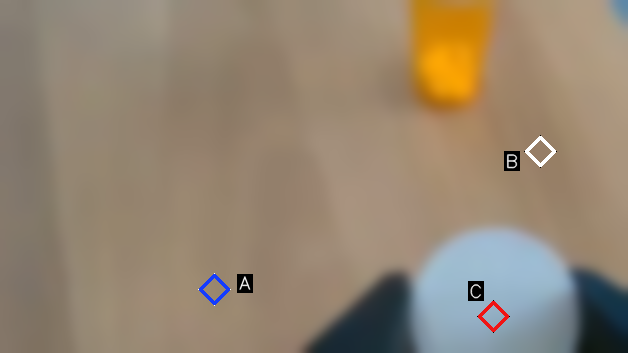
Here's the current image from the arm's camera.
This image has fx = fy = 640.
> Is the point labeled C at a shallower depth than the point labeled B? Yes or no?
yes
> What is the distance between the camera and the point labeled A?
roughly 19.1 centimeters
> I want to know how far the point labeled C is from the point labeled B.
roughly 11.5 centimeters
